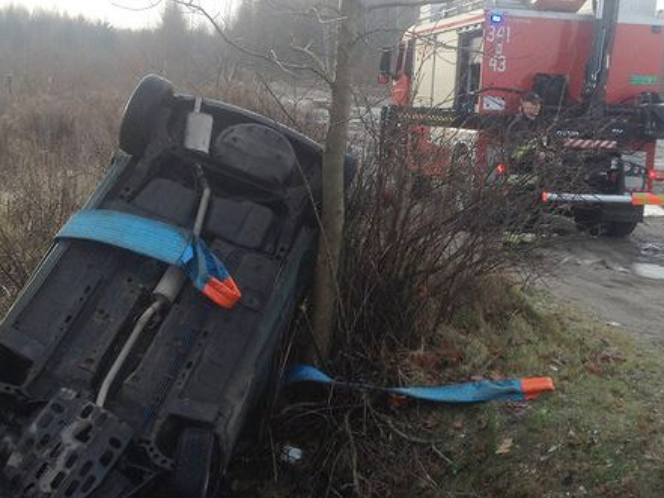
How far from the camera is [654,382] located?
18.1 ft

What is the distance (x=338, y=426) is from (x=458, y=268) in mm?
1318

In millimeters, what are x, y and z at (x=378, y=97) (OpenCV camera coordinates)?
(304, -983, 6070)

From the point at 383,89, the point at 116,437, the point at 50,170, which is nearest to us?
the point at 116,437

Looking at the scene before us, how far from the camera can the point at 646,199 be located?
11.4 metres

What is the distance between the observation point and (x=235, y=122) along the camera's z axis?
4.99m

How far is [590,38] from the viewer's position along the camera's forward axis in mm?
11720

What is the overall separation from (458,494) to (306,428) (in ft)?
3.15

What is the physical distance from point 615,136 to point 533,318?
5.47 m

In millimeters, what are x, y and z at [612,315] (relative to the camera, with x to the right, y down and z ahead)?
(2273, 538, 7498)

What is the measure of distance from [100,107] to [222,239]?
885 centimetres

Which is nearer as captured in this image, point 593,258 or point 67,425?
point 67,425

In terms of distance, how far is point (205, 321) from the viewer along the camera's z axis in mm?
4567

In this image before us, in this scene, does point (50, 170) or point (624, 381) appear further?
point (50, 170)

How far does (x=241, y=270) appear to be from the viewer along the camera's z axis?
4763mm

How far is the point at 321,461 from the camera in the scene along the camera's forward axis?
5.14 meters

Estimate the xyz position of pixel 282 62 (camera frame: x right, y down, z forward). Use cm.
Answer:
(-27, -102, 519)

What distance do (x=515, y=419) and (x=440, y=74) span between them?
7367 millimetres

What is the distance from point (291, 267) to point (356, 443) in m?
1.03

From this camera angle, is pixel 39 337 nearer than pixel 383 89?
Yes

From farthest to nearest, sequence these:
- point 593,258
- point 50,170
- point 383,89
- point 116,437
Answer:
1. point 593,258
2. point 50,170
3. point 383,89
4. point 116,437

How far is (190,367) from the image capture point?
4426 millimetres

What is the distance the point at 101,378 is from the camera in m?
4.40
